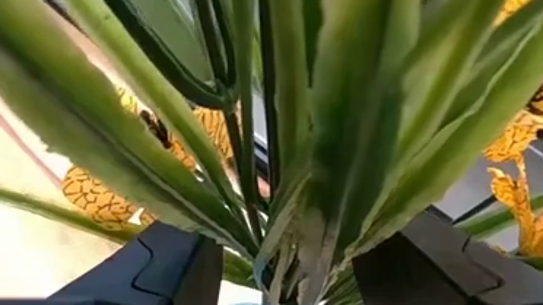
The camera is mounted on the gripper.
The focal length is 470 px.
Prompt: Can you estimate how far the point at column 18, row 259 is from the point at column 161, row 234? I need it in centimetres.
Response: ~29 cm

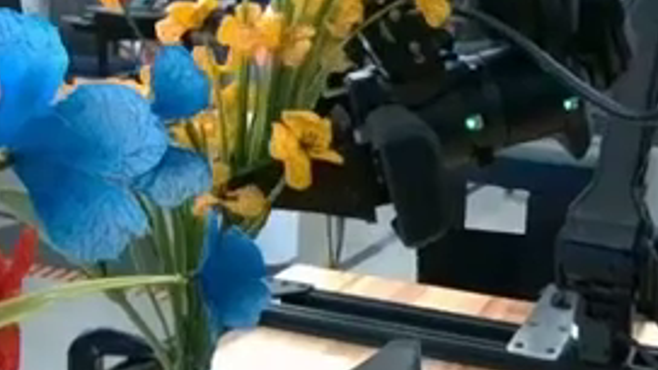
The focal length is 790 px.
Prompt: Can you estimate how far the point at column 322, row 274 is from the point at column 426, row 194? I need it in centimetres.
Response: ~59 cm

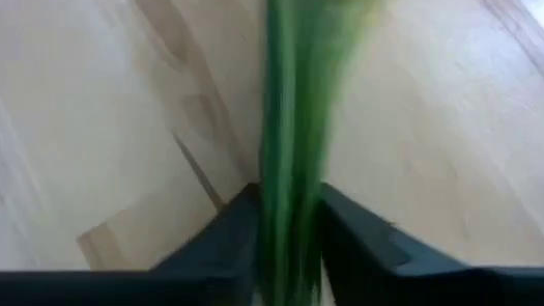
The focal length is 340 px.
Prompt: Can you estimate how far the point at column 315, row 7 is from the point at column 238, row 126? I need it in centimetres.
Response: ~4 cm

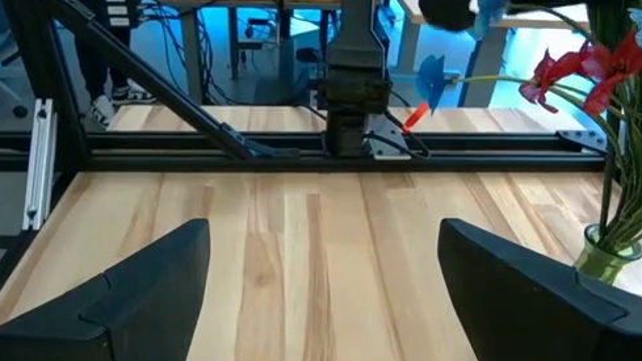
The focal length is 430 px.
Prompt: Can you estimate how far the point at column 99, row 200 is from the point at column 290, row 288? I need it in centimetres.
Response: ~27 cm

